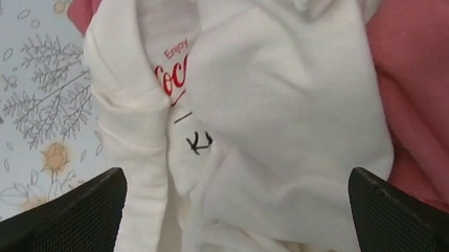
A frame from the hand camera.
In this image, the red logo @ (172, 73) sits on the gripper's left.
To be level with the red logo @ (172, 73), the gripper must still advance 58 millimeters.
